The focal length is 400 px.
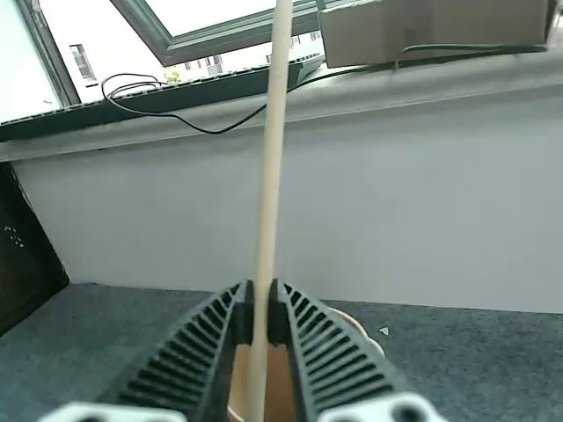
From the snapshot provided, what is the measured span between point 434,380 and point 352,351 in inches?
12.93

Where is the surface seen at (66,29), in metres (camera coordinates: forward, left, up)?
(0.781, 0.442, 0.358)

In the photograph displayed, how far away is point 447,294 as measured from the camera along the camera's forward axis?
46.3 cm

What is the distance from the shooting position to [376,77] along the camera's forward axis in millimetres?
370

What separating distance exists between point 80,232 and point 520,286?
0.69 m

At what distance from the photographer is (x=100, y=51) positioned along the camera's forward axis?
779 mm

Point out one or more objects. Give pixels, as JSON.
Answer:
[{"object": "held chopstick", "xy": [274, 149]}]

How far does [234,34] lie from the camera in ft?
2.32

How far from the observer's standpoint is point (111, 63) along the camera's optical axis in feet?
2.58

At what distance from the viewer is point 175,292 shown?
656mm

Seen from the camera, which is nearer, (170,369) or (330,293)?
(170,369)

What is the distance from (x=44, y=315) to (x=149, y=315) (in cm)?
21.3

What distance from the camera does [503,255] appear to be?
1.367ft

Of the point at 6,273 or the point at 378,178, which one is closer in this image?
the point at 378,178

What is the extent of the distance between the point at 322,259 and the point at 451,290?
0.16 meters

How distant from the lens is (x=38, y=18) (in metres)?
0.75

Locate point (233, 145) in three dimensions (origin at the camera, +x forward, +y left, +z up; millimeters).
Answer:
(490, 71, 82)
